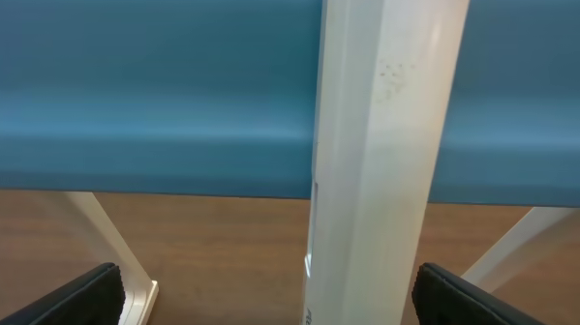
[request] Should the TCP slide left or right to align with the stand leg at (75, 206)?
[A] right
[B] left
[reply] B
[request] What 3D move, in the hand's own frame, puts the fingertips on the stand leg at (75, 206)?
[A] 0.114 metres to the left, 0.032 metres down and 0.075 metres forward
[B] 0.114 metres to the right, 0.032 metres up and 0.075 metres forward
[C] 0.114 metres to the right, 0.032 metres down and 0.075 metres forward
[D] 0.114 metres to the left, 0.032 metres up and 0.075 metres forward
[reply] A
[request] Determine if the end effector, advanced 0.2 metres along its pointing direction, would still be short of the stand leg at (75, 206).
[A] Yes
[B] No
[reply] B
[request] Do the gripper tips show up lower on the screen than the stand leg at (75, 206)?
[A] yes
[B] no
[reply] A
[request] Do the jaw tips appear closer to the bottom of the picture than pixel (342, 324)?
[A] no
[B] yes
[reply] A
